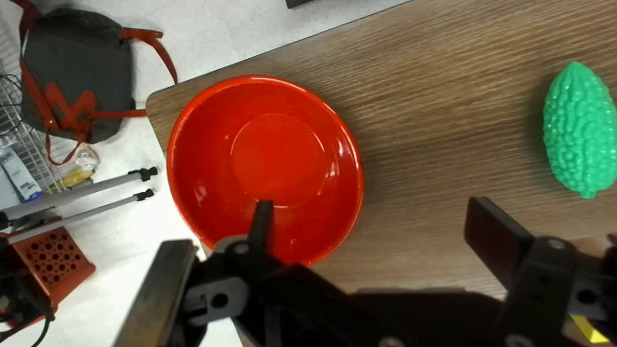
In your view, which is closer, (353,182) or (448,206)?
(353,182)

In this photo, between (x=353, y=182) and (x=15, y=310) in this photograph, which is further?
(x=15, y=310)

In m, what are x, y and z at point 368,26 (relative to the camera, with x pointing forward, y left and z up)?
(0.269, -0.045, 0.113)

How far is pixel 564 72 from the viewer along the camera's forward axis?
0.230m

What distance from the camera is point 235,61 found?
3.110 ft

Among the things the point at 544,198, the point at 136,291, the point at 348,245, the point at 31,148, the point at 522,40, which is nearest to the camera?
the point at 522,40

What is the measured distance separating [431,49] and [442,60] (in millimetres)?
11

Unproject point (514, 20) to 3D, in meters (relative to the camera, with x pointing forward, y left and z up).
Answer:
(0.249, -0.145, 0.109)

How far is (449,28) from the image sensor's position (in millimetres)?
259

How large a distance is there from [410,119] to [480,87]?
55 millimetres

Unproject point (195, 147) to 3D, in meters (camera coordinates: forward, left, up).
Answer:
(0.298, 0.095, 0.023)

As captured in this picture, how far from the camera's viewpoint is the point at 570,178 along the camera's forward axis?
239 millimetres

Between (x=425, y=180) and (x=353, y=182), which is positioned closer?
(x=353, y=182)

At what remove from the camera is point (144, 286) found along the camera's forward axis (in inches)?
3.65

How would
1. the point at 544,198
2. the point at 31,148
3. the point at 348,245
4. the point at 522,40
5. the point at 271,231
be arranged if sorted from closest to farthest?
the point at 271,231 < the point at 522,40 < the point at 544,198 < the point at 348,245 < the point at 31,148

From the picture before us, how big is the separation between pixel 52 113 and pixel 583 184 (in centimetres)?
122.9

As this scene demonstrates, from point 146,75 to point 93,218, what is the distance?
56.0cm

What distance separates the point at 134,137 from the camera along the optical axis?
3.481 feet

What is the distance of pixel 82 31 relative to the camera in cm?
94.8

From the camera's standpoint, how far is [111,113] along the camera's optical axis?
39.48 inches

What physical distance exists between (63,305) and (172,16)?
3.962 ft

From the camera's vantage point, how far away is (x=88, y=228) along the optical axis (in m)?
1.242

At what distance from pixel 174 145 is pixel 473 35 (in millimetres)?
242
